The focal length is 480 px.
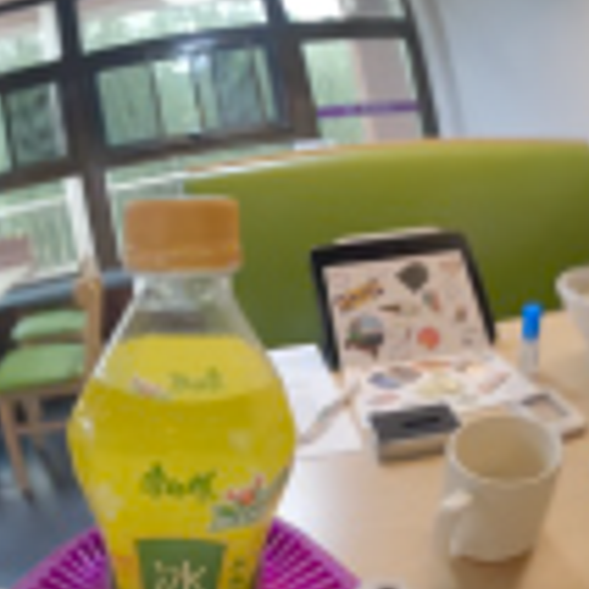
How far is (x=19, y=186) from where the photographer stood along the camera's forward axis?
268.9cm

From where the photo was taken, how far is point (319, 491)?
38.3 centimetres

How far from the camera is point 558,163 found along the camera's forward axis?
125.9 centimetres

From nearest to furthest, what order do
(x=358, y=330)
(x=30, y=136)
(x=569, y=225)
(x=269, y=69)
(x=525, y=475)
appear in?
(x=525, y=475)
(x=358, y=330)
(x=569, y=225)
(x=30, y=136)
(x=269, y=69)

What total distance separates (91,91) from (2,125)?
2.042 ft

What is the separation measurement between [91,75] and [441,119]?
2.364m

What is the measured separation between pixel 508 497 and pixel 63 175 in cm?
309.4

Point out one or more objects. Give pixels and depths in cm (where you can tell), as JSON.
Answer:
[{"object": "green sofa", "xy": [508, 213], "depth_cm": 127.6}, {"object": "white cup", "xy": [502, 486], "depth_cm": 25.7}, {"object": "yellow drink bottle", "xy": [180, 480]}, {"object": "framed sign", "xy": [408, 297], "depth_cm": 68.2}]

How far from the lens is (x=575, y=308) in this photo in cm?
51.1

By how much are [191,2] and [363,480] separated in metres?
3.218

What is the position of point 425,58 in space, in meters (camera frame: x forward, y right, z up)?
(3.075, 1.008, 1.663)

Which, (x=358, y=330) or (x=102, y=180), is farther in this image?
(x=102, y=180)

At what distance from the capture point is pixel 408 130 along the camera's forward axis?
10.607ft

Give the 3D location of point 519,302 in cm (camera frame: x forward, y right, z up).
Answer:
(133.2, 67.8, -1.2)

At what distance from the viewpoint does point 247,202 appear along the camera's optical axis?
1212mm

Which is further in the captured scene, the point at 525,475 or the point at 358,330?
the point at 358,330

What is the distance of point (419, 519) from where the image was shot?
334 millimetres

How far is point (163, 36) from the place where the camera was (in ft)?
9.039
